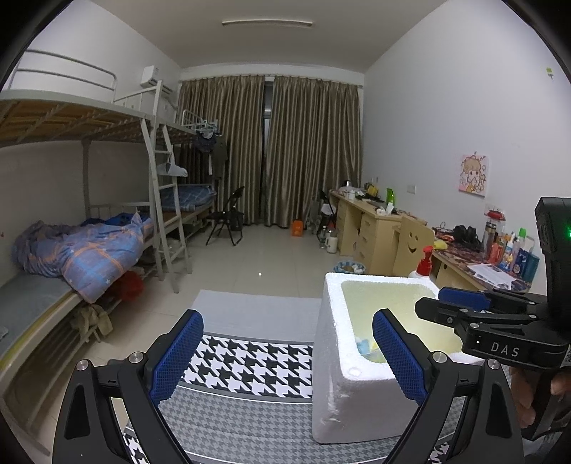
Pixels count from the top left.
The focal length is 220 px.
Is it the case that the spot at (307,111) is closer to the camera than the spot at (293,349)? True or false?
false
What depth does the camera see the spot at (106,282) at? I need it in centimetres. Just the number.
87
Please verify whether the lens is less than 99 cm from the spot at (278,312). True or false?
true
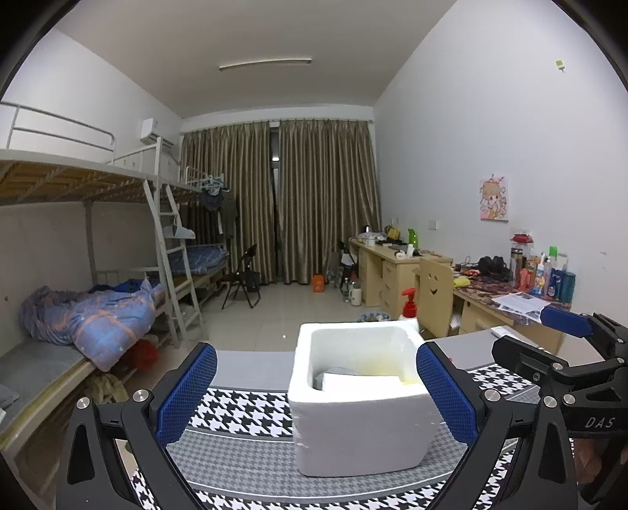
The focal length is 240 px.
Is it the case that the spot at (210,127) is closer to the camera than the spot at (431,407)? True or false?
false
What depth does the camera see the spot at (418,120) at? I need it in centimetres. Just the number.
213
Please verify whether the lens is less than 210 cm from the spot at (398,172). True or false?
false
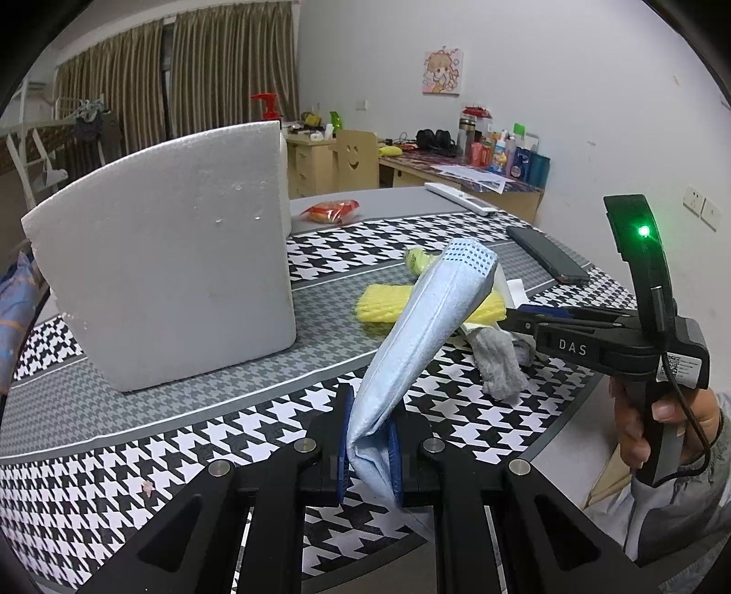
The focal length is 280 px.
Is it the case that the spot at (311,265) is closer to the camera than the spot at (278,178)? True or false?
false
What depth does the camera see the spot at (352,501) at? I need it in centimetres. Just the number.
13
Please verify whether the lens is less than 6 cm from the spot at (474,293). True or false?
false
